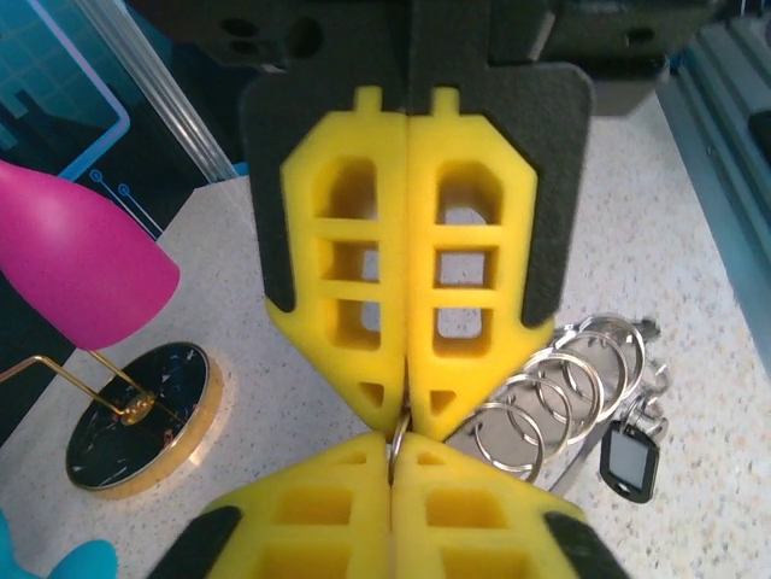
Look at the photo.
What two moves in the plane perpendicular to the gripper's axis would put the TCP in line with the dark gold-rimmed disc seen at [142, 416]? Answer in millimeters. 228 millimeters to the left, then 225 millimeters down
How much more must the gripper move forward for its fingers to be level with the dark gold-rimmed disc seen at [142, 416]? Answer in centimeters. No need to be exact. 25 centimeters
